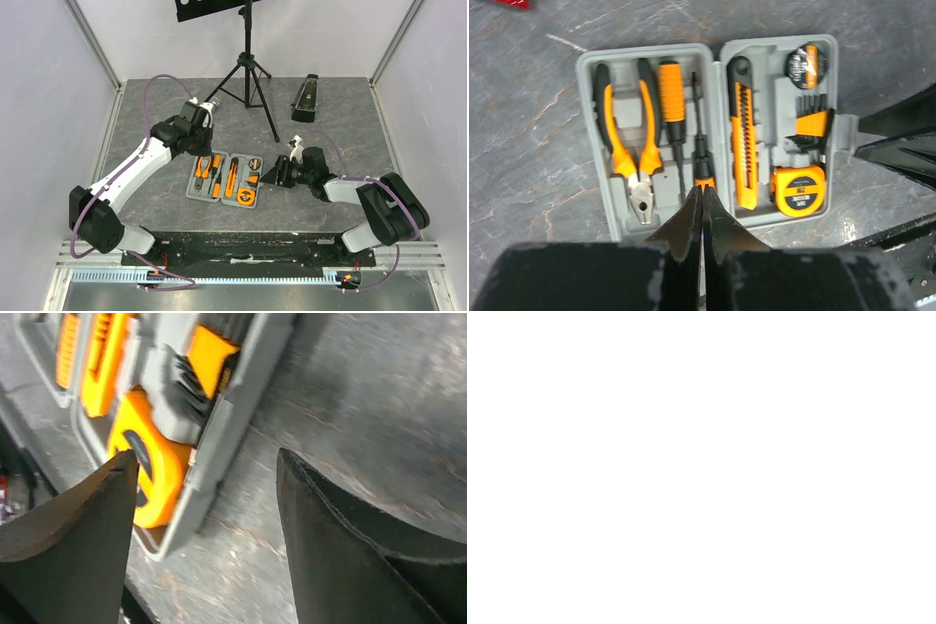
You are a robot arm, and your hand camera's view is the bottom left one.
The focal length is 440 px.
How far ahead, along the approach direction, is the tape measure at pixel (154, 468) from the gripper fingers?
1.1 inches

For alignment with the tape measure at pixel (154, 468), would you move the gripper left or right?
Left

